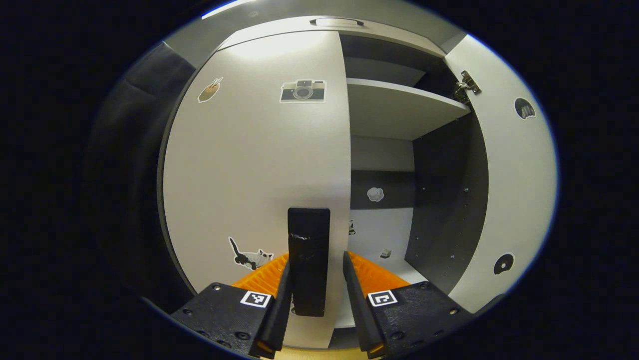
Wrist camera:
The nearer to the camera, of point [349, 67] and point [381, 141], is point [349, 67].
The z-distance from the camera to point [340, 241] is 5 in.
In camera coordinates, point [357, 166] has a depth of 17 in.
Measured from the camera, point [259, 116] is 6 in away.
